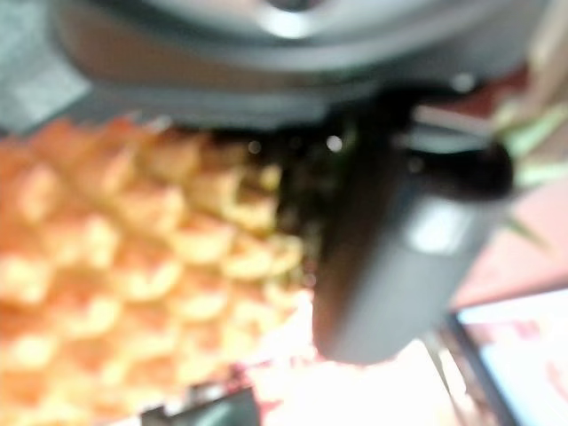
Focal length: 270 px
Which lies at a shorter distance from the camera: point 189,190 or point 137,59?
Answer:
point 137,59
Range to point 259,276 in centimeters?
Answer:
9.2 cm
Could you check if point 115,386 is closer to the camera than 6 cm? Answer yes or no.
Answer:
no
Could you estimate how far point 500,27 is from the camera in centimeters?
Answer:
5.1 cm
